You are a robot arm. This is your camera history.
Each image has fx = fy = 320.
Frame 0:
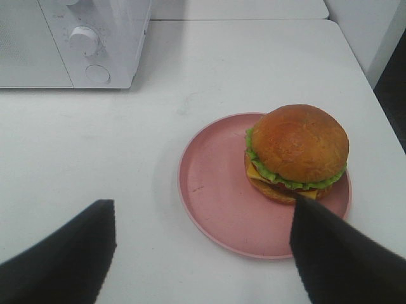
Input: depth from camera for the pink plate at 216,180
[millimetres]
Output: Looks like 417 mm.
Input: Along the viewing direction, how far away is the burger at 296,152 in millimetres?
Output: 338 mm.
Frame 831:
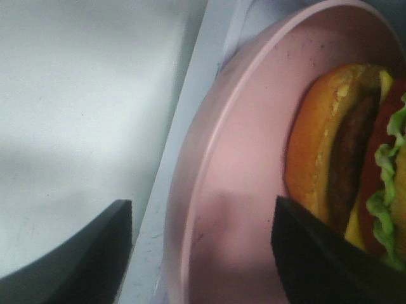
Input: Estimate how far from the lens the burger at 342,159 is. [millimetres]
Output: About 191 mm.
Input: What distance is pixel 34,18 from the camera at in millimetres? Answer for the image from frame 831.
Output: 152 mm, roughly.
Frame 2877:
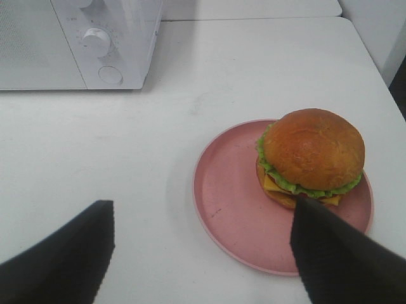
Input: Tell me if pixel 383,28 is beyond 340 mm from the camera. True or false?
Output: True.
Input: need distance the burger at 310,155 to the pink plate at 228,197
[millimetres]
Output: About 120 mm, straight-line.
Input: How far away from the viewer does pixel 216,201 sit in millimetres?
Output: Its depth is about 392 mm.
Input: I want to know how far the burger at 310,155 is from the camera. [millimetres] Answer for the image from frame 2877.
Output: About 323 mm.
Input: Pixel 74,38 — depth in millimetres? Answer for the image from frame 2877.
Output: 455 mm or so.
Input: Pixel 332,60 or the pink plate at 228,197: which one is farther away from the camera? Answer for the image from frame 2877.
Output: Pixel 332,60 is deeper.
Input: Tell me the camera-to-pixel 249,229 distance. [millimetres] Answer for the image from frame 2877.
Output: Close to 367 mm.
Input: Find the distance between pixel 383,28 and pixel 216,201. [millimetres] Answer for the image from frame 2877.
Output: Just about 442 mm.
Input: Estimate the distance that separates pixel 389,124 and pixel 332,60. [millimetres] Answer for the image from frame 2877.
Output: roughly 169 mm
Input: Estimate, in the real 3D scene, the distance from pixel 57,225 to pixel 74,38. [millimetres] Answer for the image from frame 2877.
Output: ~258 mm
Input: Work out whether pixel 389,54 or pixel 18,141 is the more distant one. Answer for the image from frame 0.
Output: Pixel 389,54 is further away.
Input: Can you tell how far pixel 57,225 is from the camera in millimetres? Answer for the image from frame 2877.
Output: It's about 386 mm away.
